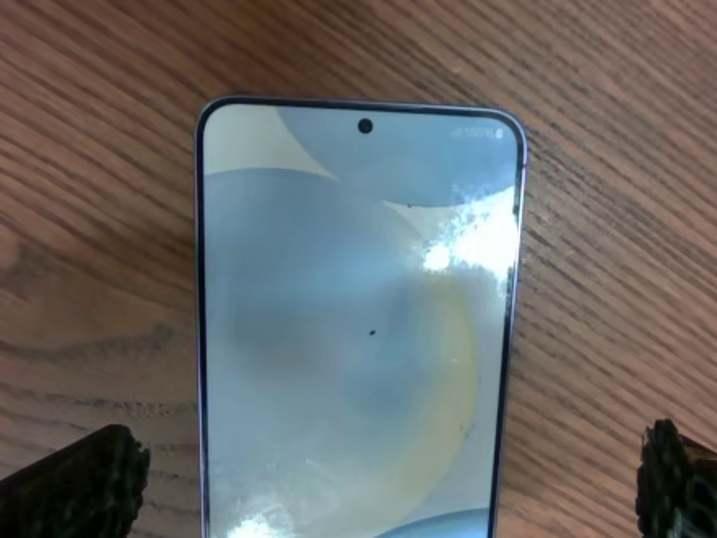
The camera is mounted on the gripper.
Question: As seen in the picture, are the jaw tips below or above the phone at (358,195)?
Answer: Below

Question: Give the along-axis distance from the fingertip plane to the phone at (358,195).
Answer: 47 millimeters

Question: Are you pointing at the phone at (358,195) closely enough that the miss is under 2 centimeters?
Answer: No

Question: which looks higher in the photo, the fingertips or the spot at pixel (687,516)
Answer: The fingertips

